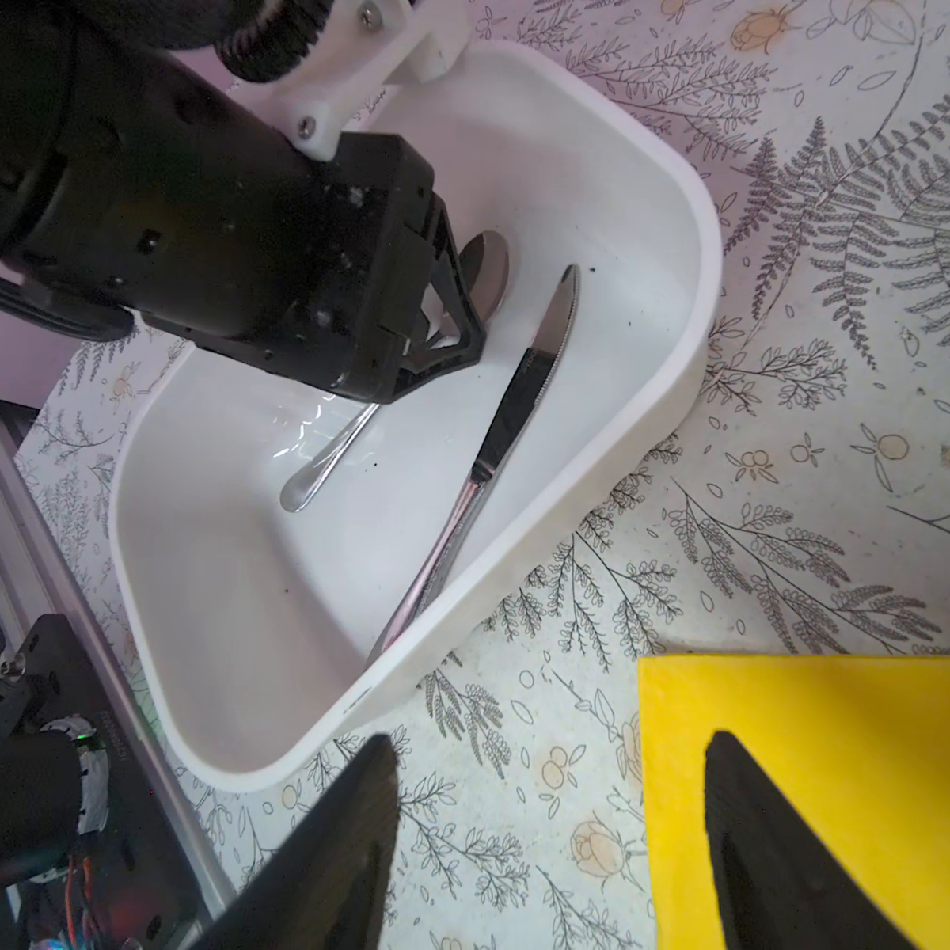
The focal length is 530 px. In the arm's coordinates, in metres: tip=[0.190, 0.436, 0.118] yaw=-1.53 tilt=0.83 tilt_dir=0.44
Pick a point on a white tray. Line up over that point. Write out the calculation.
White tray: at (260, 591)
Where the gripper would land: (656, 699)
Error right in the image ≈ -0.180 m
Error up in the image ≈ 0.038 m
Image right, in the arm's axes = (cos(yaw), sin(yaw)) = (cos(-1.53), sin(-1.53)) = (0.041, -0.999)
Image up, in the arm's axes = (-sin(yaw), cos(yaw)) = (0.999, 0.041)
Move = error right × image right + error up × image up = -0.180 × (0.041, -0.999) + 0.038 × (0.999, 0.041) = (0.031, 0.181) m
New position = tip + move = (0.190, 0.436) + (0.031, 0.181) = (0.221, 0.617) m
Length of the move = √(0.031² + 0.181²) = 0.184 m
Lined up already (within 0.02 m)? 0.184 ≥ 0.02, so no
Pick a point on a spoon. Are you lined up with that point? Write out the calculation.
Spoon: at (482, 259)
Where the gripper would land: (656, 699)
Error right in the image ≈ -0.065 m
Error up in the image ≈ 0.172 m
Image right, in the arm's axes = (cos(yaw), sin(yaw)) = (cos(-1.53), sin(-1.53)) = (0.041, -0.999)
Image up, in the arm's axes = (-sin(yaw), cos(yaw)) = (0.999, 0.041)
Move = error right × image right + error up × image up = -0.065 × (0.041, -0.999) + 0.172 × (0.999, 0.041) = (0.169, 0.072) m
New position = tip + move = (0.190, 0.436) + (0.169, 0.072) = (0.359, 0.508) m
Length of the move = √(0.169² + 0.072²) = 0.184 m
Lined up (within 0.02 m)? 0.184 ≥ 0.02, so no
